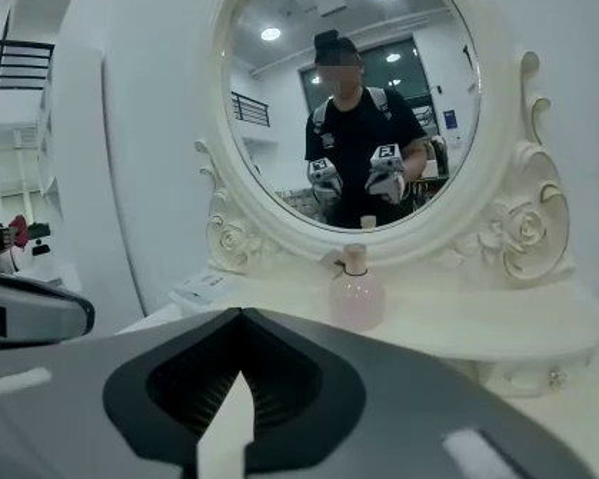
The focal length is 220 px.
Between the spot at x=423, y=99 and the spot at x=259, y=122, the greater distance from the camera belongs to the spot at x=259, y=122.
As far as I can tell, the spot at x=330, y=62 is 30.1cm from the camera.
The camera's distance to the spot at x=296, y=59 comes out to 31.5cm.
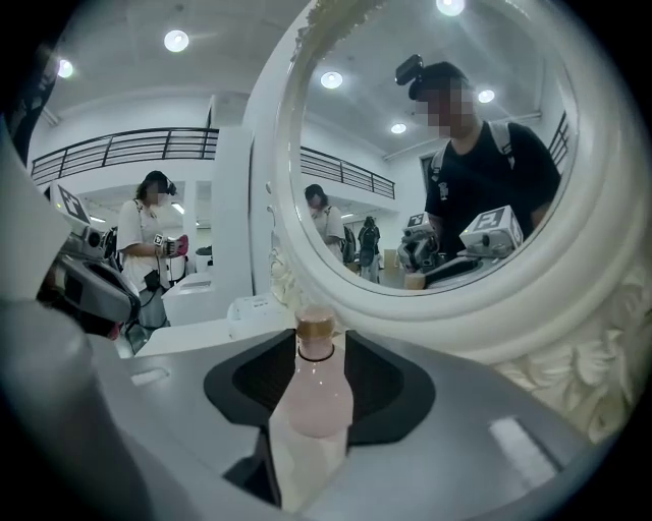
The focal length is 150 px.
Between the spot at x=348, y=364 and the spot at x=257, y=272, the greater distance from the camera belongs to the spot at x=257, y=272.
As far as I can tell, the spot at x=277, y=353 is 7.6cm from the camera.
The camera's distance to the spot at x=216, y=179 comes out to 80.7cm.
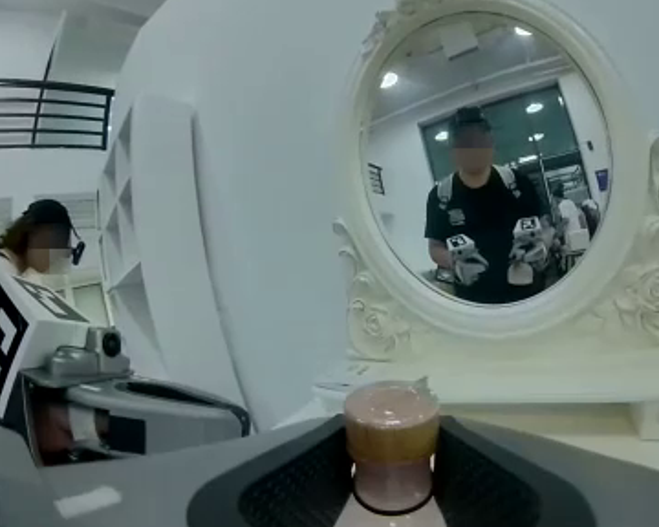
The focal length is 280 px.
Between the spot at x=334, y=118 and the spot at x=176, y=315, the greater distance from the camera belongs to the spot at x=176, y=315.
As far as I can tell, the spot at x=392, y=246 is 54.4cm from the camera.
The camera's distance to the spot at x=449, y=249 comes out to 47.6cm.
